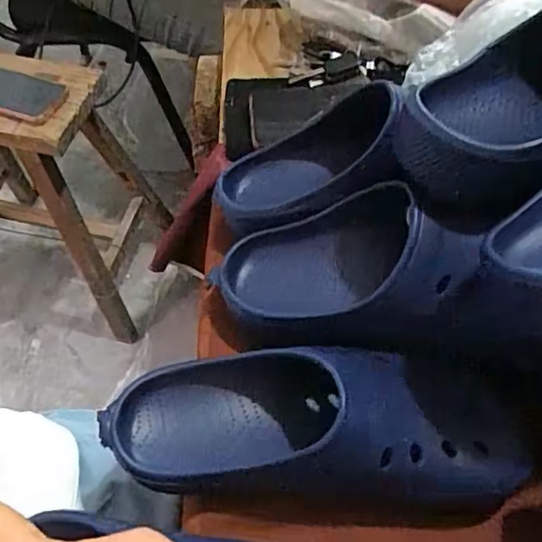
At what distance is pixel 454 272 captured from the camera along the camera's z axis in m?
0.367

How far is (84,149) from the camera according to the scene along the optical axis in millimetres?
1557

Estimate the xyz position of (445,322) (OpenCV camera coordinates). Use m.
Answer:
(0.113, 0.032, 0.377)

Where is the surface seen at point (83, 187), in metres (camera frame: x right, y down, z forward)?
(-0.446, -0.200, 1.311)

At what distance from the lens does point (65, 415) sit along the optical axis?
54.9 cm

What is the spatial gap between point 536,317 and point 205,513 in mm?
243

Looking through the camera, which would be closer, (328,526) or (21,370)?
(328,526)

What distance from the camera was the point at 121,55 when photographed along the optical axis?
1.060 metres

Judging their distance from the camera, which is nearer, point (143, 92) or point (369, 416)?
point (369, 416)

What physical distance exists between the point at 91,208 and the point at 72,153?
0.316 metres

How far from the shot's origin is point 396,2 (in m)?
0.553

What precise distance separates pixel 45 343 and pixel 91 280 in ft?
0.721

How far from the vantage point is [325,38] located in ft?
2.026

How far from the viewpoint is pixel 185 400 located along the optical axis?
39.2cm

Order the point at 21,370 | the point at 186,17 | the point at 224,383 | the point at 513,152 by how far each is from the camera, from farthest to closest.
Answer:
the point at 21,370 → the point at 186,17 → the point at 224,383 → the point at 513,152

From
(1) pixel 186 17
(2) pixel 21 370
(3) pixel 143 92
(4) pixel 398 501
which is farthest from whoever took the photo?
(3) pixel 143 92

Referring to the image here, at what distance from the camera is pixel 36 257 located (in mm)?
1289

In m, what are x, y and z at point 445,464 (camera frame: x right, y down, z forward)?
(0.101, 0.112, 0.344)

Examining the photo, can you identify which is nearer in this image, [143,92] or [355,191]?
[355,191]

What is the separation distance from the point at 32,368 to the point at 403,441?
0.978 metres

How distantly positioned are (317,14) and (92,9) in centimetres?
62.0

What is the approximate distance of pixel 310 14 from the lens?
61.0 centimetres

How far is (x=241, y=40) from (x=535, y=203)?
1.438ft
